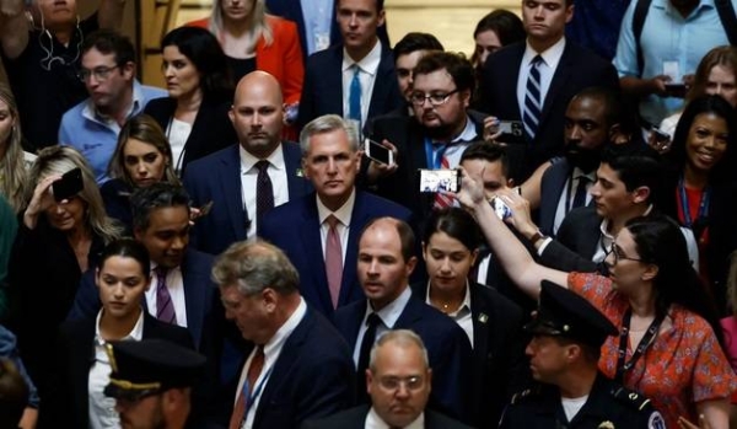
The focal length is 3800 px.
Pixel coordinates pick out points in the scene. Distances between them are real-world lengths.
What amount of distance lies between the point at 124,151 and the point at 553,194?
2179 millimetres

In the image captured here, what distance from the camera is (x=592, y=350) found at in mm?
14734

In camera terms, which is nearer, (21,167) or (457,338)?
(457,338)

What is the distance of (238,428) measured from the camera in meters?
15.2

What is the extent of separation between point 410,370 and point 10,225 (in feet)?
13.9

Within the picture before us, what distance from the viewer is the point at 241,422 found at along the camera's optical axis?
15203 millimetres

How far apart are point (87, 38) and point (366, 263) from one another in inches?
189

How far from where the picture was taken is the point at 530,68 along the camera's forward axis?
20984mm

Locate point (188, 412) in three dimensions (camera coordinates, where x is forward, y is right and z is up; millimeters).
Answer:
(13570, -642, -705)

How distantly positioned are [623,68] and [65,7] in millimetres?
3337

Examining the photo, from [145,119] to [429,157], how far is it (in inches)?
59.2

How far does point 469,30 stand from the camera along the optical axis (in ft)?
85.2

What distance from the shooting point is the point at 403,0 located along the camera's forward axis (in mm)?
26703

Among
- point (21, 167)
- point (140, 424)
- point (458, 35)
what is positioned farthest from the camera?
point (458, 35)

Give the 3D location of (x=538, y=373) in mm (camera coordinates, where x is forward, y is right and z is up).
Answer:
(14734, 659, -614)

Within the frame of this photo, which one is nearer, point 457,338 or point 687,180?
point 457,338

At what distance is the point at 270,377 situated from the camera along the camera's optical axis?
1497 centimetres

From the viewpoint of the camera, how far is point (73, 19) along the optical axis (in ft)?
70.3

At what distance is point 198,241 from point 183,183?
1.18ft

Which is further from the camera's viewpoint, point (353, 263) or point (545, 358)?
point (353, 263)

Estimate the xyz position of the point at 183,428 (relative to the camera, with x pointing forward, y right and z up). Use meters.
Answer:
(13.55, -0.66, -0.76)

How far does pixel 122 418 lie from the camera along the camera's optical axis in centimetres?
1330

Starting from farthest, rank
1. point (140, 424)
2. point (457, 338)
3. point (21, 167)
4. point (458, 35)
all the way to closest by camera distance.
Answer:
point (458, 35)
point (21, 167)
point (457, 338)
point (140, 424)
